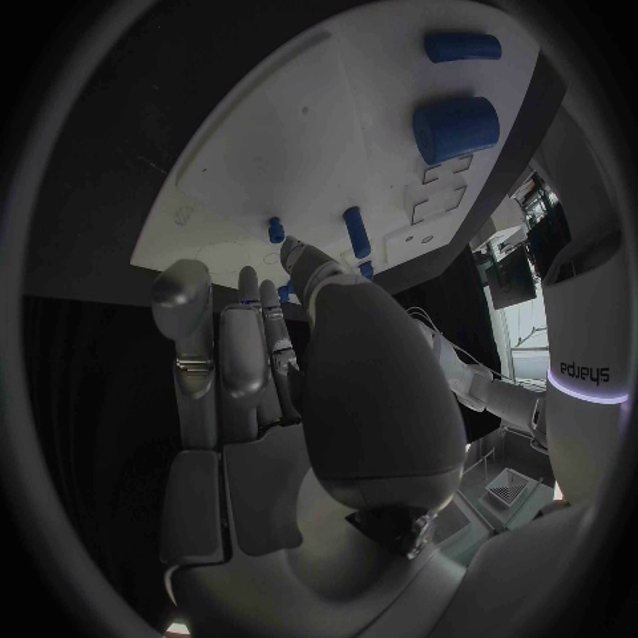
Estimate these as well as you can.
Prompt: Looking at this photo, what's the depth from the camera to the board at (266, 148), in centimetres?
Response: That's 8.0 centimetres.

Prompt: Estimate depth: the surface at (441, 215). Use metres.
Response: I'd estimate 0.203 metres.

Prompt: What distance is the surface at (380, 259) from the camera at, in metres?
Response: It's 0.310 metres away.

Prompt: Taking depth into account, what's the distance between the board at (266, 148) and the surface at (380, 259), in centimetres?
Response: My estimate is 27.4 centimetres.

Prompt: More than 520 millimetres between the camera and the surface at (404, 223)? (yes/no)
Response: no

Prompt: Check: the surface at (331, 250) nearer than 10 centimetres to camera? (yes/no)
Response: no

